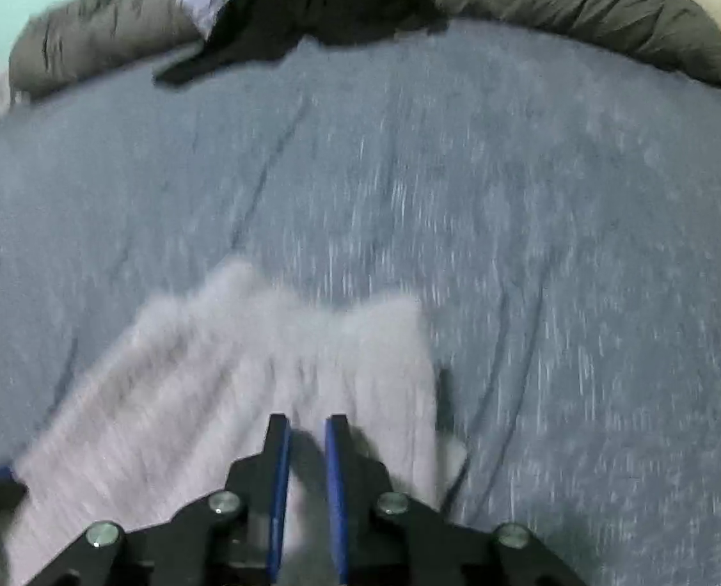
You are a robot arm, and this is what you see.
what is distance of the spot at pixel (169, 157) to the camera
0.35 m
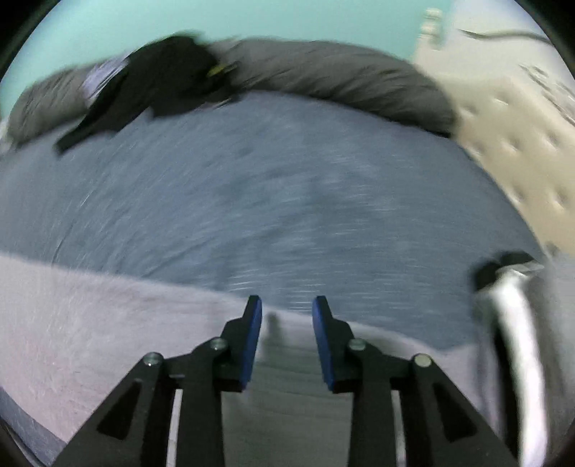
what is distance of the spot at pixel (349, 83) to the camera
0.46 m
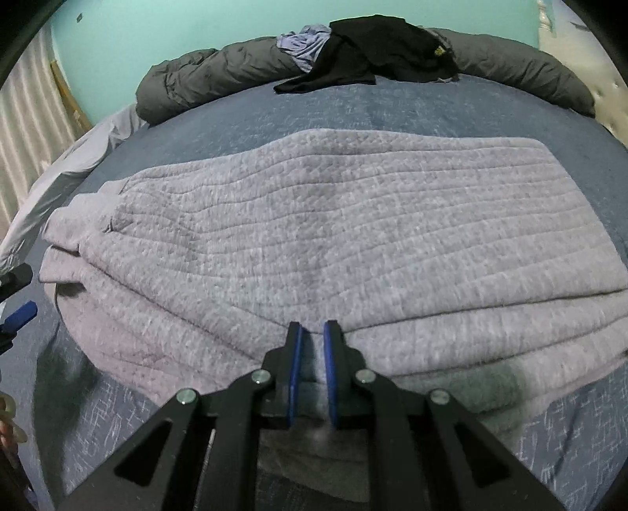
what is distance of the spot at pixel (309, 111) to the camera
0.33 m
